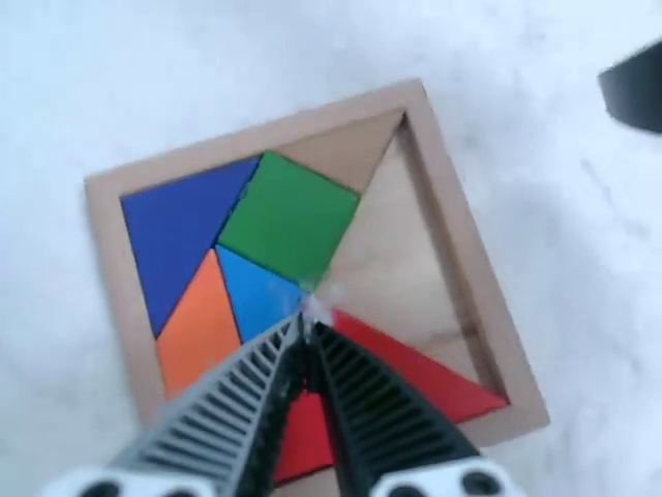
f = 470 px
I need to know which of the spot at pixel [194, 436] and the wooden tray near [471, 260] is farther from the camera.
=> wooden tray near [471, 260]
